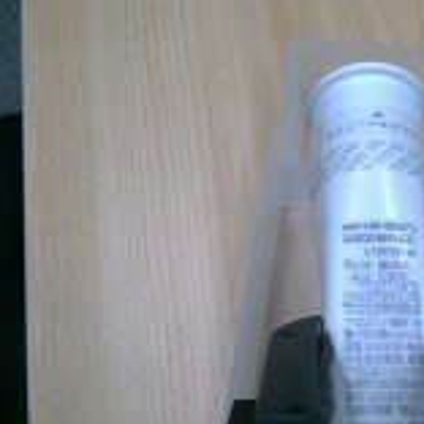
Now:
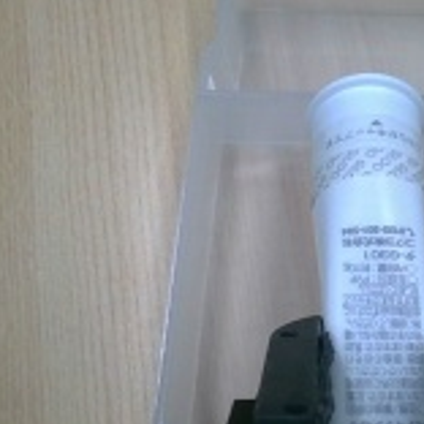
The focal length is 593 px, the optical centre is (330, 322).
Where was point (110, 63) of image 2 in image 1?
[165, 145]
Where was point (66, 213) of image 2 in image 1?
[129, 276]
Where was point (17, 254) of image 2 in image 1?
[87, 311]
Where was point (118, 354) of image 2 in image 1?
[176, 400]
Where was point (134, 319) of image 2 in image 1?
[189, 369]
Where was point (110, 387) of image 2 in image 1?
out of view
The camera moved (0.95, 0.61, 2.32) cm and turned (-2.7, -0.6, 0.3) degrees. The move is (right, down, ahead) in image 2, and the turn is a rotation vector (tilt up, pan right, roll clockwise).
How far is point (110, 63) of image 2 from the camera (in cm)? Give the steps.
Same point in image 1: (165, 145)
Lens distortion: small
Corrected for the turn = (165, 145) rotated by (2.7, 0.6, -0.3) degrees = (168, 116)
Disparity in x = 168 - 110 = 58 px
Pixels from centre = 168 - 330 = -162 px
Depth = (focal length * move right - pixels from centre * move ahead) / disparity = (593 * 0.95 - (-162) * 2.32) / 58 = (563.35 - (-375.84)) / 58 = 939.19 / 58 = 16.2 cm
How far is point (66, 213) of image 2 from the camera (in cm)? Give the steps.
Same point in image 1: (129, 276)
Lens distortion: small
Corrected for the turn = (129, 276) rotated by (2.7, 0.6, -0.3) degrees = (135, 249)
Disparity in x = 135 - 66 = 69 px
Pixels from centre = 135 - 330 = -195 px
Depth = (focal length * move right - pixels from centre * move ahead) / disparity = (593 * 0.95 - (-195) * 2.32) / 69 = (563.35 - (-452.4)) / 69 = 1015.75 / 69 = 14.7 cm
